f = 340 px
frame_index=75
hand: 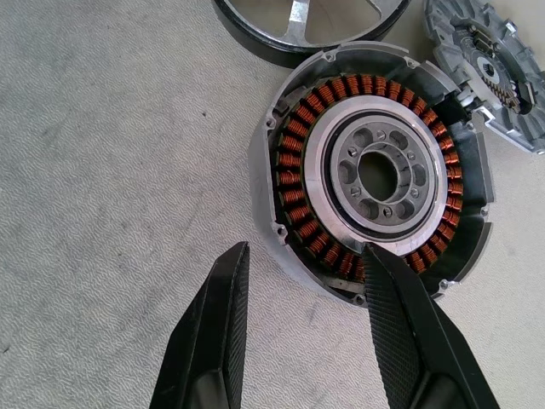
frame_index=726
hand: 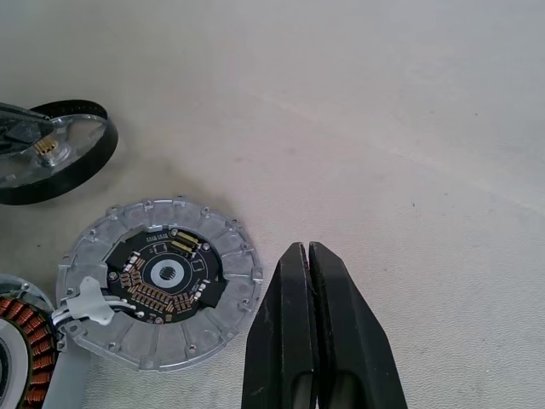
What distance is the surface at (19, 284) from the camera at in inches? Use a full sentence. Looking through the camera, the surface at (19, 284) is about 5.8 inches away.
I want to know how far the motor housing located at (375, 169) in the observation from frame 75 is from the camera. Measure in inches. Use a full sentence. The depth of the motor housing located at (375, 169) in the observation from frame 75 is 5.3 inches.
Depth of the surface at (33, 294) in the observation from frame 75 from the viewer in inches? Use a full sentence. Relative to the camera, the surface at (33, 294) in the observation from frame 75 sits at a depth of 4.0 inches.
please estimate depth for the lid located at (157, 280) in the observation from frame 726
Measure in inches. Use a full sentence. The range from the camera to the lid located at (157, 280) in the observation from frame 726 is 6.4 inches.
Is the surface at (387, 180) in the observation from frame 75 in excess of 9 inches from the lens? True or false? false
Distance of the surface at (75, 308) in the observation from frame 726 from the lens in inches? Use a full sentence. The range from the camera to the surface at (75, 308) in the observation from frame 726 is 5.4 inches.
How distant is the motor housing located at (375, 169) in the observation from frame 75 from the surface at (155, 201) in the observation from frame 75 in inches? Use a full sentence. In the real scene, the surface at (155, 201) in the observation from frame 75 and the motor housing located at (375, 169) in the observation from frame 75 are separated by 3.4 inches, point to point.
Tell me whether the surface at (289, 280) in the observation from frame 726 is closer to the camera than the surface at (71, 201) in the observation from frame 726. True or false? true
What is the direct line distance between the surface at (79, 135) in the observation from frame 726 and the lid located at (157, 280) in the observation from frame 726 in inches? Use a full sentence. Going straight from the surface at (79, 135) in the observation from frame 726 to the lid located at (157, 280) in the observation from frame 726 covers 5.3 inches.
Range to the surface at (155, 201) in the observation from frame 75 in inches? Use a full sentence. The photo places the surface at (155, 201) in the observation from frame 75 at a depth of 4.5 inches.
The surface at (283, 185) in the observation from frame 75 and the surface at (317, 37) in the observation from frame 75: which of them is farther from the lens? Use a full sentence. Of the surface at (283, 185) in the observation from frame 75 and the surface at (317, 37) in the observation from frame 75, the more remote from the camera is the surface at (317, 37) in the observation from frame 75.
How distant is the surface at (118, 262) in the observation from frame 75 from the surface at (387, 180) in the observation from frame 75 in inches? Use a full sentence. The direct distance between the surface at (387, 180) in the observation from frame 75 and the surface at (118, 262) in the observation from frame 75 works out to 4.1 inches.
